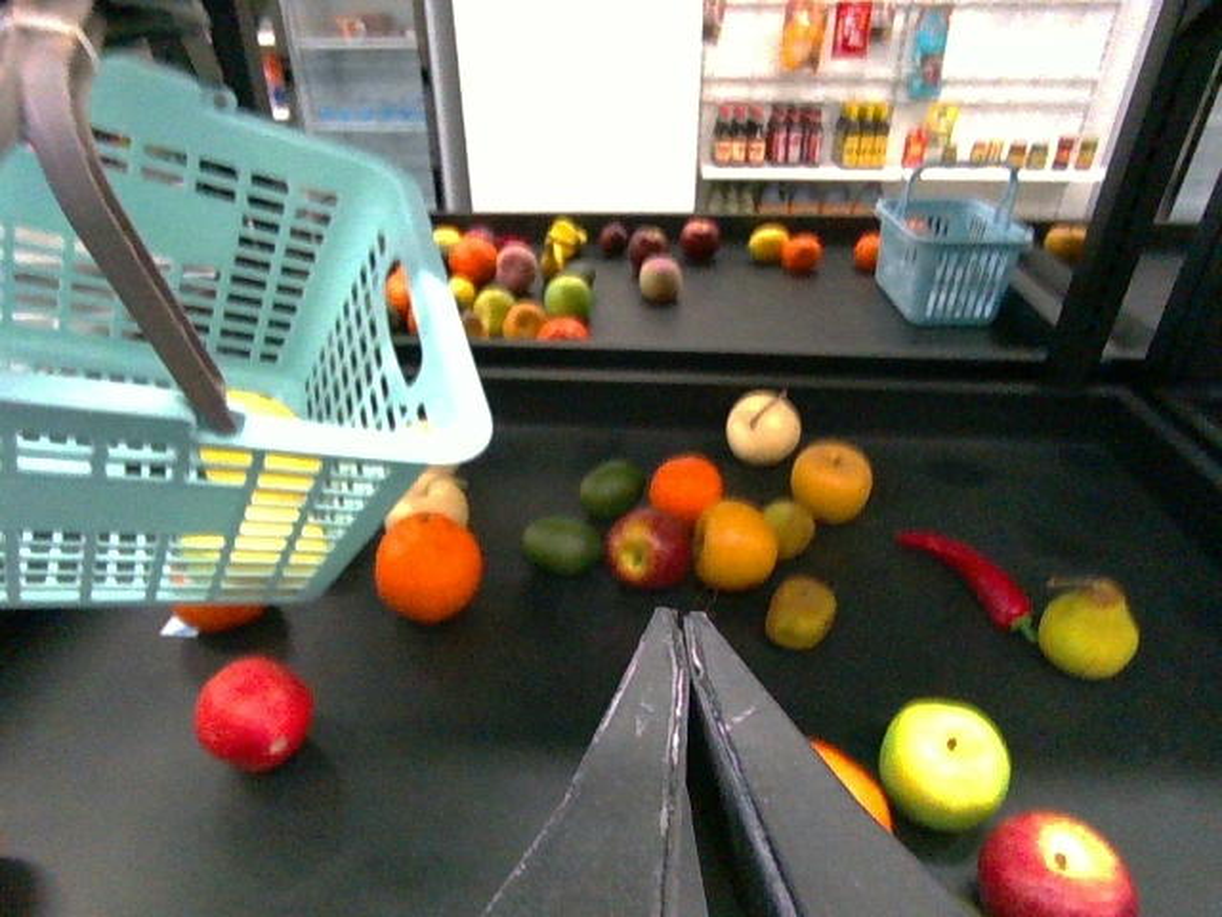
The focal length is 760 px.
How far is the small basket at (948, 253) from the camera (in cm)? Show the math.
Physical span ≈ 27.4 cm
Edges: (881, 246), (1030, 246)
Span in pixels = 1030 - 881 = 149 px
Depth = focal length · physical span / span in pixels = 760 · 27.4 / 149 = 139.8 cm
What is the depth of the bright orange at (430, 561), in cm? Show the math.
Physical span ≈ 9.5 cm
Edges: (403, 616), (451, 520)
Span in pixels = √((451 - 403)² + (616 - 520)²) = 107 px
Depth = focal length · physical span / span in pixels = 760 · 9.5 / 107 = 67.5 cm
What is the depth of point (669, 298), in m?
1.53
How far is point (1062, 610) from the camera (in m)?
0.64
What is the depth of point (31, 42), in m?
0.22
